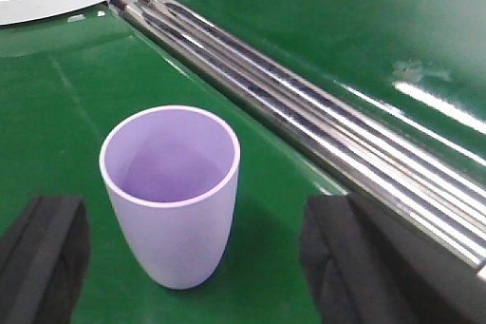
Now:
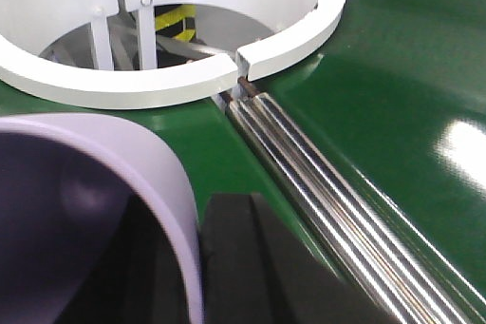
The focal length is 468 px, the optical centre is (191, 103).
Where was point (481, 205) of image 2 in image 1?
[377, 40]
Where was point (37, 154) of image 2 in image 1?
out of view
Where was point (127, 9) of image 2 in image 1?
out of view
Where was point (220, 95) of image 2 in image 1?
[116, 2]
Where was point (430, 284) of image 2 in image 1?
[336, 104]
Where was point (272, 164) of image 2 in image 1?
[172, 44]
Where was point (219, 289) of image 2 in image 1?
on the gripper
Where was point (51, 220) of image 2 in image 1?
out of view
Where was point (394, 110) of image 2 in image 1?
out of view
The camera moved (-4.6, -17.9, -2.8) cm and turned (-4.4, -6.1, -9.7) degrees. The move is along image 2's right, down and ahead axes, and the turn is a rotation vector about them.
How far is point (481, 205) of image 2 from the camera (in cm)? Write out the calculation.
In image 1: (377, 40)
Lens distortion: small
Without the rotation = (377, 40) rotated by (4.4, 6.1, 9.7) degrees = (452, 38)
Shift in y = 38 − 205 = -167 px
Pixels from centre = 38 − 103 = -65 px
Depth = (focal length × move down − pixels from centre × move ahead) ÷ shift = (468 × (-17.9) − (-65) × (-2.8)) ÷ (-167) = (-8377.2 − 182) ÷ (-167) = -8559.2 ÷ (-167) = 51.3 cm
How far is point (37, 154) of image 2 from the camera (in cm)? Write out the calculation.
In image 1: out of view, so can't triangulate
Depth by eye ≈ 16.4 cm
